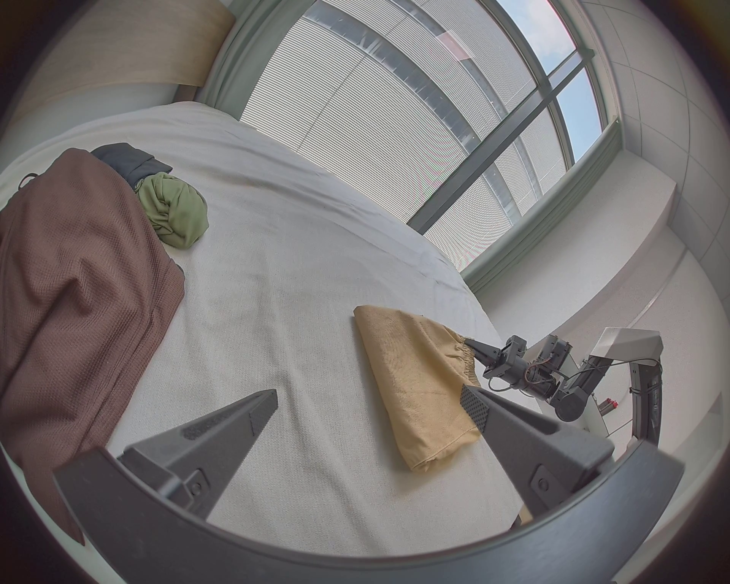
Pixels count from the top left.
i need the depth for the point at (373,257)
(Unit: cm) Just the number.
51.7
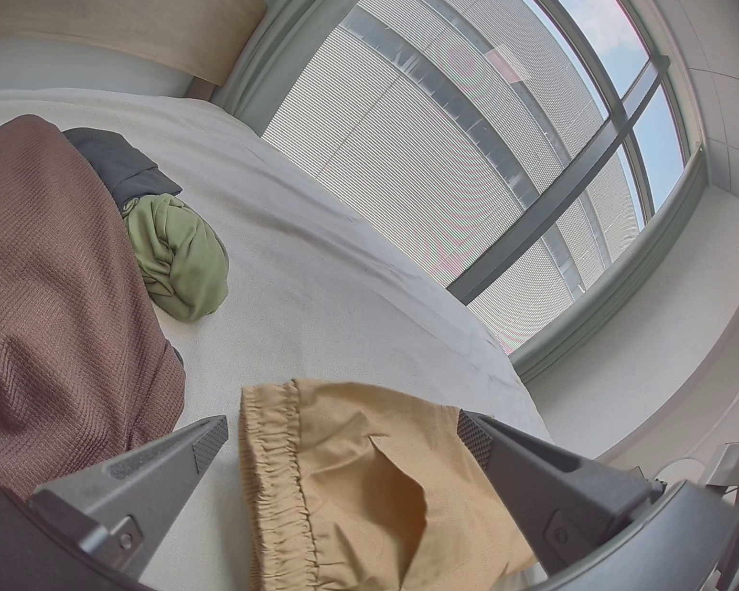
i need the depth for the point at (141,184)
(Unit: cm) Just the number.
15.2
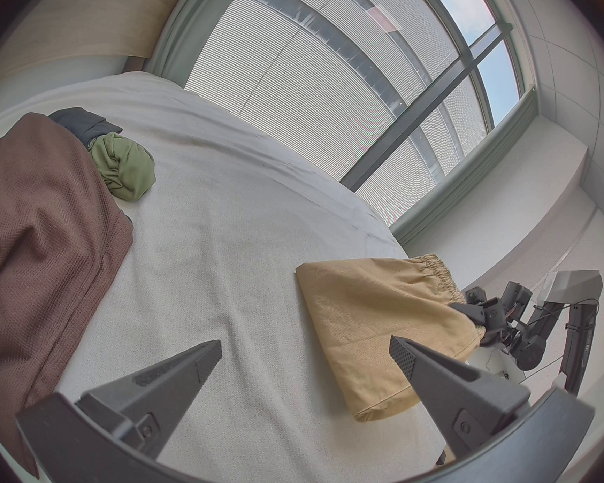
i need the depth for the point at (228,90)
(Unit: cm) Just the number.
83.1
